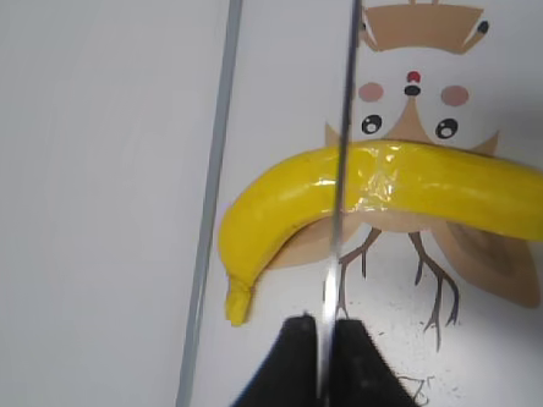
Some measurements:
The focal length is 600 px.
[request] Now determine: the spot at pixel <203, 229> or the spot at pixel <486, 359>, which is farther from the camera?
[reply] the spot at pixel <203, 229>
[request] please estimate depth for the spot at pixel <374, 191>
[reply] approx. 10.7 in
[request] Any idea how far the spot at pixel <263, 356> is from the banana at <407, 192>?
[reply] approx. 4.7 in
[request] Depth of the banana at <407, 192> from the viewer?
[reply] approx. 10.5 in
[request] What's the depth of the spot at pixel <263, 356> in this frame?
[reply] approx. 12.5 in
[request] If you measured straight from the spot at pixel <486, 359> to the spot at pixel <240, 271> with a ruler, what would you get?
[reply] approx. 5.0 in
